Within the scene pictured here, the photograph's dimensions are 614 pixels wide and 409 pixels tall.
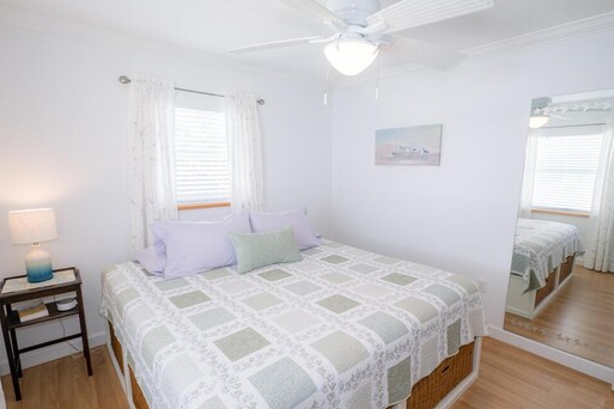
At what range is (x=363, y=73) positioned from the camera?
11.0ft

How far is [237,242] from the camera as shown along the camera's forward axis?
2.37 metres

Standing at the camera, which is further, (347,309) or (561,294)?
(561,294)

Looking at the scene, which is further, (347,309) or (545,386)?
(545,386)

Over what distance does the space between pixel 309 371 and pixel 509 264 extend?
2.14m

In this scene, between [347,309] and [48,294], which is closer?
[347,309]

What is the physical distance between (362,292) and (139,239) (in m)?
1.91

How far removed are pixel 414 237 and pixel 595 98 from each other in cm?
174

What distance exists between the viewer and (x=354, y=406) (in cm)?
124

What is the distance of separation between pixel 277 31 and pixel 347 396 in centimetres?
236

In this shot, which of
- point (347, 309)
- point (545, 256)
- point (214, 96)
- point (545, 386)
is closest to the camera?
point (347, 309)

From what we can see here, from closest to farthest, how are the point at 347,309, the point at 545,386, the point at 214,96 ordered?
the point at 347,309, the point at 545,386, the point at 214,96

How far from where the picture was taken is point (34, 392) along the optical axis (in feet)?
6.73

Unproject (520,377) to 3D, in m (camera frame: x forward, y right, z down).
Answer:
(2.12, 1.53, 1.24)

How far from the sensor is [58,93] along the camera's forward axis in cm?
231

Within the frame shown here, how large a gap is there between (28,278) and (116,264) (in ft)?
1.62

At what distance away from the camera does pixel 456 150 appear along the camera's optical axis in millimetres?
2769

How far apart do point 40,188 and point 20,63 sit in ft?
2.70

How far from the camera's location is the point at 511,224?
2.46 m

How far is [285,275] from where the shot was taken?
2209 mm

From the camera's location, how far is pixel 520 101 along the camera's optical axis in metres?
2.39

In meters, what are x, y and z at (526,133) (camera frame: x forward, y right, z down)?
(2.37, 1.69, -0.54)

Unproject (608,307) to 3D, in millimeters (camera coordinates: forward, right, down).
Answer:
(2171, 2217, 763)
